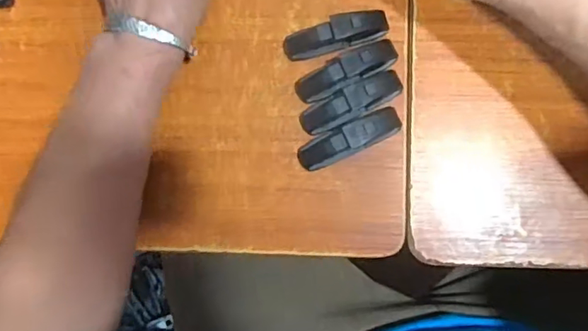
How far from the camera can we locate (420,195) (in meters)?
0.387

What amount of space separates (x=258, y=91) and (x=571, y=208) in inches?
9.63

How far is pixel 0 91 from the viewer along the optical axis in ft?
1.369

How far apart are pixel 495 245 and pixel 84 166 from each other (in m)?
0.282

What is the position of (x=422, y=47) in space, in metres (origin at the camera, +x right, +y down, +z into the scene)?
(0.096, -0.088, 0.394)

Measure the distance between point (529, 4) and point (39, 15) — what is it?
13.89 inches

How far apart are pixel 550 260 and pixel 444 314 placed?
113mm

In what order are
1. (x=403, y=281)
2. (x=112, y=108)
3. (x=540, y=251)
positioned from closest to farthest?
1. (x=112, y=108)
2. (x=540, y=251)
3. (x=403, y=281)

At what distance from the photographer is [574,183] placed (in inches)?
14.96

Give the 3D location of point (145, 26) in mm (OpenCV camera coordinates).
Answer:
(-97, -90, 353)

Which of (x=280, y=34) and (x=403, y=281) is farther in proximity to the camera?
(x=403, y=281)

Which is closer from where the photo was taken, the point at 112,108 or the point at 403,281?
the point at 112,108

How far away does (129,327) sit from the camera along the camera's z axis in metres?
0.922

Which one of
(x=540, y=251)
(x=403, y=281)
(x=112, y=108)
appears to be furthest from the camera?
(x=403, y=281)

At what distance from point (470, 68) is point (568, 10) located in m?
0.105

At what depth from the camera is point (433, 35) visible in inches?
15.50

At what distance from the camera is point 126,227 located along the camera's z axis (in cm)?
34.9

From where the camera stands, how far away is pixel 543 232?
0.381m

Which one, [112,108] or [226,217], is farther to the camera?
[226,217]

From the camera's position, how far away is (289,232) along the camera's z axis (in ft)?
1.287

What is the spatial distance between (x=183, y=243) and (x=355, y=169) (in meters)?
0.137

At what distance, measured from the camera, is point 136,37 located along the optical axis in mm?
354

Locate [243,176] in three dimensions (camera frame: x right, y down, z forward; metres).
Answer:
(-0.037, 0.008, 0.399)
